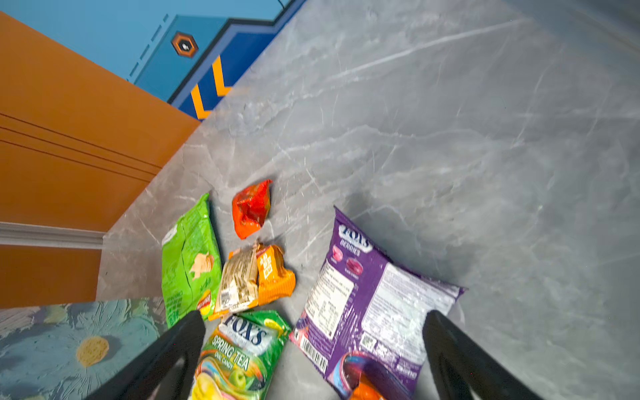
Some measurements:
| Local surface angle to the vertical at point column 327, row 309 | 81 deg |
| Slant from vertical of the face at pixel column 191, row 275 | 80 deg |
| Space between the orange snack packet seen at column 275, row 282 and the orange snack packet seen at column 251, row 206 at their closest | 2.3 cm |
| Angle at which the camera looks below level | 55 deg |
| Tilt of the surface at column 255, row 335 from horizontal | 44 deg |
